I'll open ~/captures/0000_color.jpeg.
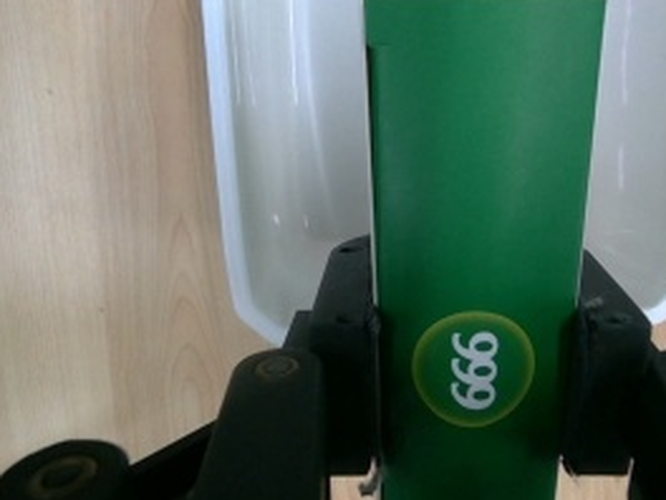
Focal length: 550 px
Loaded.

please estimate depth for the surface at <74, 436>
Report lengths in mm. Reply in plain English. The depth is 360 mm.
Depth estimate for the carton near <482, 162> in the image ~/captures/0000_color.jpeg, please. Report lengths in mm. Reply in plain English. Roughly 72 mm from the viewpoint.
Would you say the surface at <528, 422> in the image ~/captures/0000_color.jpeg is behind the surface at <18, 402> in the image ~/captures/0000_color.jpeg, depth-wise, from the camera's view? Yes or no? No.
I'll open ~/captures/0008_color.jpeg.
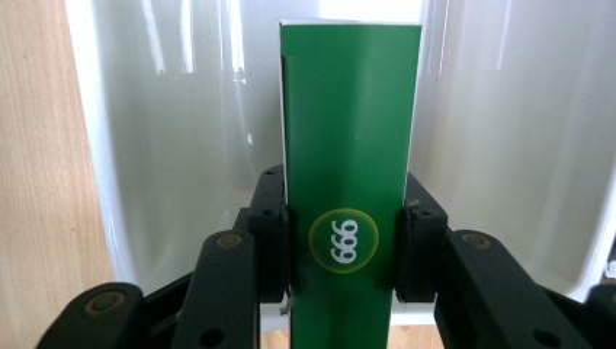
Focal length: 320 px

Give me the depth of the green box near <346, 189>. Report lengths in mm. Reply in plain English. I'd say 79 mm.
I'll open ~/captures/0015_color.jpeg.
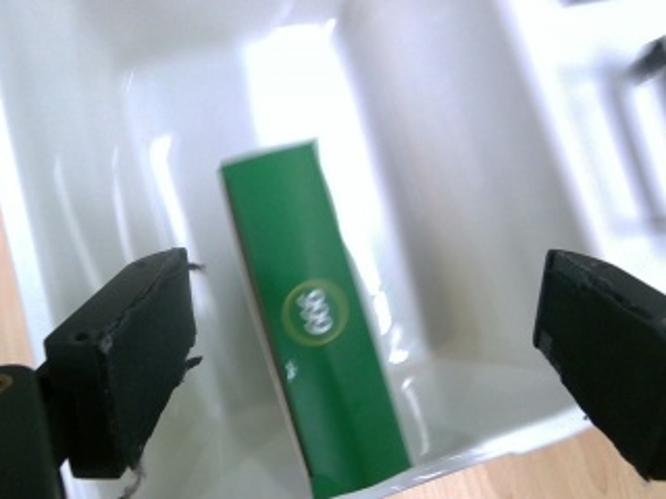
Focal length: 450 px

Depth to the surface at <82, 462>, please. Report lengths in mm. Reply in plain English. I'd say 67 mm.
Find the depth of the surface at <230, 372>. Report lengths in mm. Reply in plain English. The camera is 251 mm from the surface at <230, 372>.
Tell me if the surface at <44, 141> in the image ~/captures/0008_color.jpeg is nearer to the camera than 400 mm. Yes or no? Yes.
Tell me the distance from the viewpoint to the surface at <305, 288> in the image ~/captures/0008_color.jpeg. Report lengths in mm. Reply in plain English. I'd estimate 87 mm.
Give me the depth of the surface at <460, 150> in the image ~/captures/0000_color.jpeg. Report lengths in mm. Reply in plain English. Maybe 72 mm.
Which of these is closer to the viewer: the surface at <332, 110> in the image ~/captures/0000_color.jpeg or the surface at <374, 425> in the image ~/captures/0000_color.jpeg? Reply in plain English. The surface at <374, 425> in the image ~/captures/0000_color.jpeg, I think.
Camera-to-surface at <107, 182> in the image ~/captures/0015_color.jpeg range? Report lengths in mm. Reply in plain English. That's 236 mm.
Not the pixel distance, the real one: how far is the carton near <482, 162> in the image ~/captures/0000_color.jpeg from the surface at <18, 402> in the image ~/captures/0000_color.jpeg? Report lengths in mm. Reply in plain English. I get 366 mm.
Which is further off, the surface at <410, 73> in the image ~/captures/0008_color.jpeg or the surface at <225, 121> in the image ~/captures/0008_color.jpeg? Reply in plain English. The surface at <225, 121> in the image ~/captures/0008_color.jpeg is further away.
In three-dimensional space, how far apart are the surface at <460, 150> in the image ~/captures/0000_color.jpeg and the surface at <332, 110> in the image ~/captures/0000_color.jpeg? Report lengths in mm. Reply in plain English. approx 248 mm
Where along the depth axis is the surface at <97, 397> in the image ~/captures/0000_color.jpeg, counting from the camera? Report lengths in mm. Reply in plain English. The depth is 354 mm.
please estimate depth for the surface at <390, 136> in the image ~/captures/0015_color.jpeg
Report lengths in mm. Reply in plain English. Around 268 mm.
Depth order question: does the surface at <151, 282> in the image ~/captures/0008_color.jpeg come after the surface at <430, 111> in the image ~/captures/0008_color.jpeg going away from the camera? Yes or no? No.
